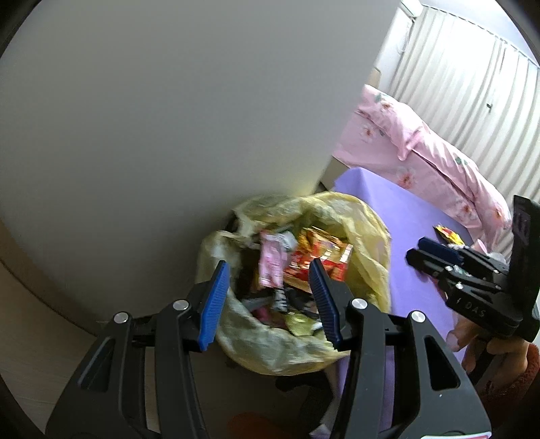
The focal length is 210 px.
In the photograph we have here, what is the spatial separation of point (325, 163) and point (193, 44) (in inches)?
9.55

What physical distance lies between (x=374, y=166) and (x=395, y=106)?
32.3cm

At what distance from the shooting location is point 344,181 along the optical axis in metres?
0.519

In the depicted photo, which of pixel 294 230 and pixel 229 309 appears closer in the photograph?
pixel 229 309

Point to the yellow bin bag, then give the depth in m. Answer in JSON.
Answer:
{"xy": [364, 232], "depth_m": 0.264}

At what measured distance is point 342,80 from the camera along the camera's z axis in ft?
0.637

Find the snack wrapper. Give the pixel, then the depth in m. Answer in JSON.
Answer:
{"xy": [323, 248], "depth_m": 0.245}

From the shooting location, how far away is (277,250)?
0.823 ft

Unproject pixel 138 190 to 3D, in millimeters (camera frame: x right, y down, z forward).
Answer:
(-141, -28, 193)

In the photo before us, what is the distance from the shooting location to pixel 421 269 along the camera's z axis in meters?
0.152

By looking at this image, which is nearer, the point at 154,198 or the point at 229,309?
the point at 229,309

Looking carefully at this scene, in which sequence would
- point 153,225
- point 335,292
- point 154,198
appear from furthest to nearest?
point 153,225 → point 154,198 → point 335,292

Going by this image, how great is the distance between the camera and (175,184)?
0.693 ft

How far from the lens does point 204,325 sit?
0.069 meters

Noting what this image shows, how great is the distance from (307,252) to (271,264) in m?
0.046

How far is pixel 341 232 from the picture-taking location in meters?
0.291

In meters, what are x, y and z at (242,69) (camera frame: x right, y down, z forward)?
(-0.023, -0.129, 0.149)

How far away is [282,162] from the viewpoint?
0.853ft

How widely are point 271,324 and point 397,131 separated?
2.813 feet

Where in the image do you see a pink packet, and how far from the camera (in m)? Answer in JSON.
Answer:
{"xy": [270, 266], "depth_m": 0.233}
